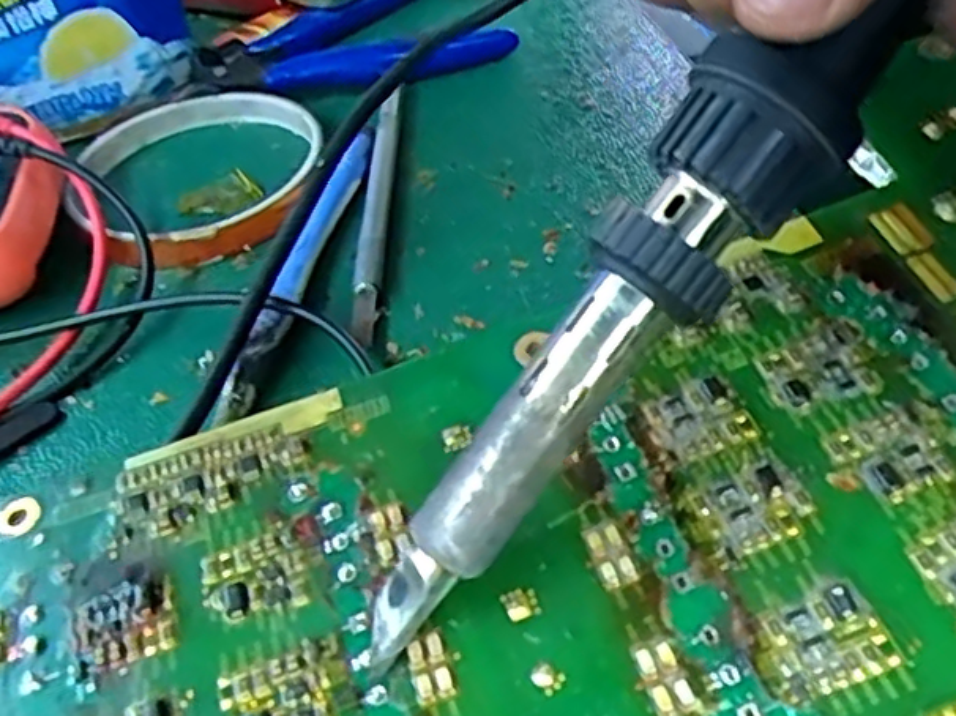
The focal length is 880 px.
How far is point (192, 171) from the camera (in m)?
0.279
